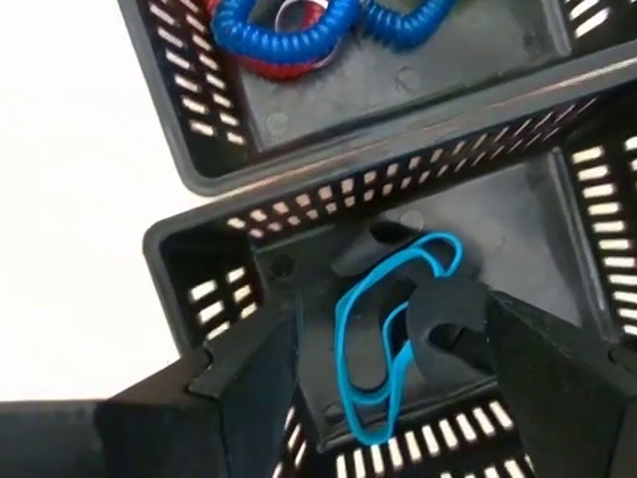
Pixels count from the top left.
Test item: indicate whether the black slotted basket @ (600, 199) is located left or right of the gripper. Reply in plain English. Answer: That's right.
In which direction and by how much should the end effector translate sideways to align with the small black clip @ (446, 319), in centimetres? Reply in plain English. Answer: Maybe 1.9 centimetres right.
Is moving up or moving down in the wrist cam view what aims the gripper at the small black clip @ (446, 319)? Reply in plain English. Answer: Direction: down.
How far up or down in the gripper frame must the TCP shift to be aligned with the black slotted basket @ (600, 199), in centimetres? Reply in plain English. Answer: Estimate: 1.3 centimetres up.
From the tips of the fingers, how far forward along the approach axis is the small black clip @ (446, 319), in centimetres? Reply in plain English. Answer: 2.8 centimetres more.
